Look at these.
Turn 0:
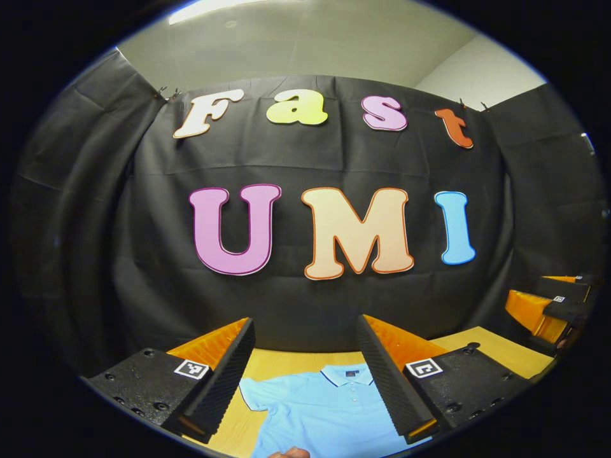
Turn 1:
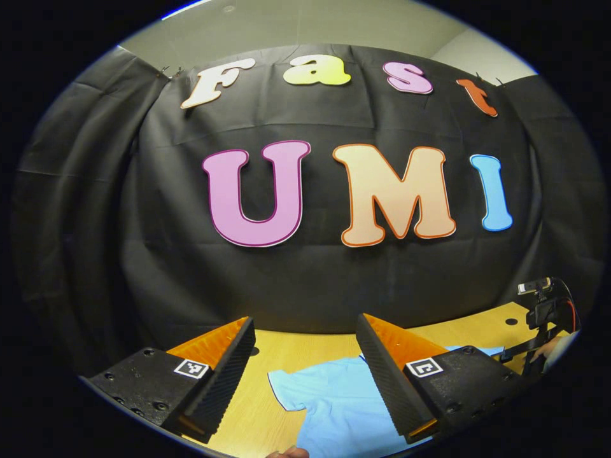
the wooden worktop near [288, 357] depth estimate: 41.5 cm
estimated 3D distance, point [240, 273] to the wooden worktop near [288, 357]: 28.4 cm
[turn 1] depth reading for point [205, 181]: 52.5 cm
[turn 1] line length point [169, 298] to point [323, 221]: 57.3 cm
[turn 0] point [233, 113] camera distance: 70.6 cm
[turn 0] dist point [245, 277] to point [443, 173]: 77.7 cm
